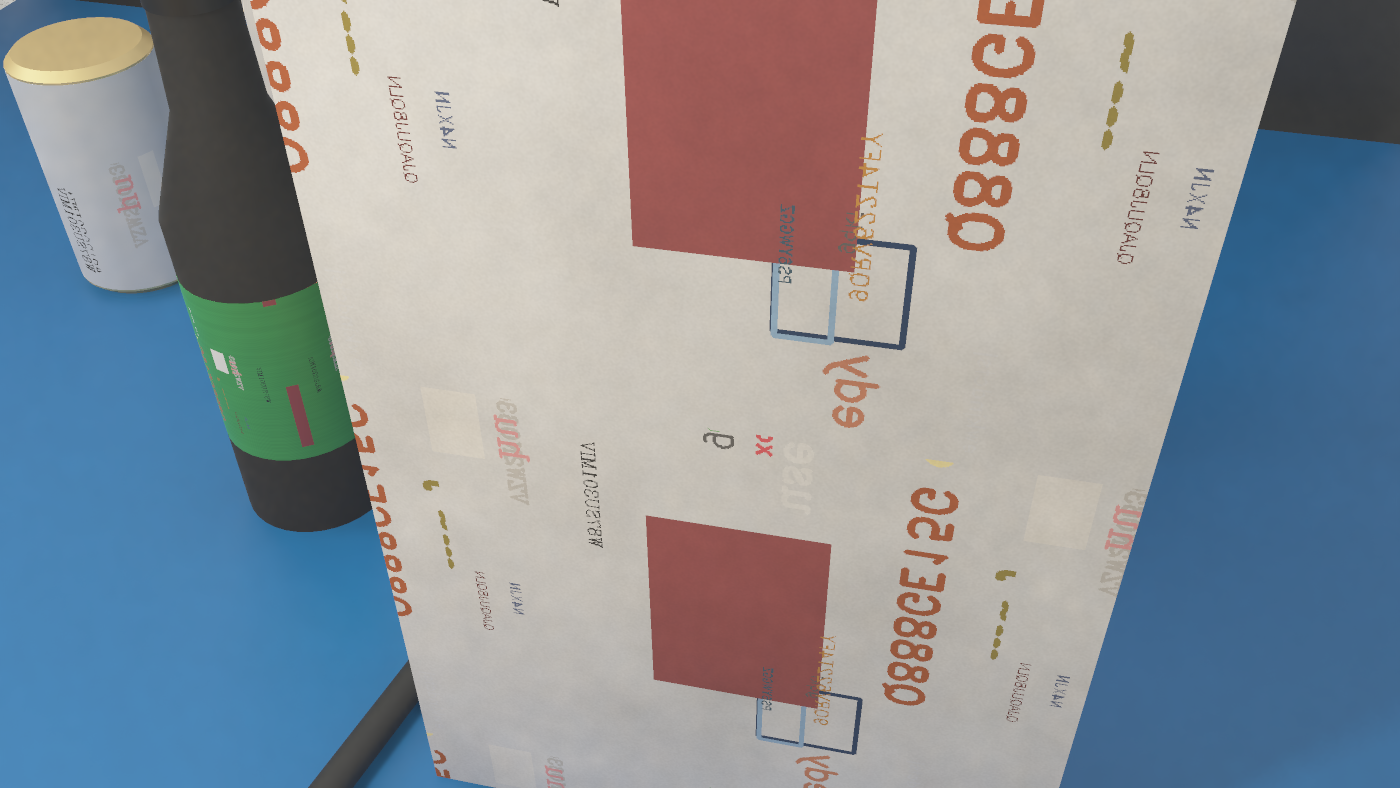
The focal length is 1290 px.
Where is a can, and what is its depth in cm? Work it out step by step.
Position in the image: (99, 143)
Edges: (69, 20), (137, 292)
Span in pixels = sqrt((137 - 69)**2 + (292 - 20)**2) = 280 px
Physical span ~ 13.2 cm
Depth = focal length * physical span / span in pixels = 1290 * 13.2 / 280 = 60.8 cm
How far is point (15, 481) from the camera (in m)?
0.550
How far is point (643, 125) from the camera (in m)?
0.259
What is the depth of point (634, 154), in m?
0.264
